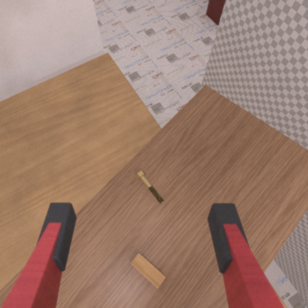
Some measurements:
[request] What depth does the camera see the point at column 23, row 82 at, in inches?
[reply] Approx. 22.3 inches
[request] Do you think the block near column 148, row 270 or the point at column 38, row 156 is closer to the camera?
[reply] The block near column 148, row 270
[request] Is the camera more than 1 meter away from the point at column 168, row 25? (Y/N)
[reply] Y
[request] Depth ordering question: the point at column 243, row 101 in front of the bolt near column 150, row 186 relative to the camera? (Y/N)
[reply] N
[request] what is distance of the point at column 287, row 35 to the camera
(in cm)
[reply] Approx. 55.8 centimeters
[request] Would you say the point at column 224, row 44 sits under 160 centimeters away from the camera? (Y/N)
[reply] Y
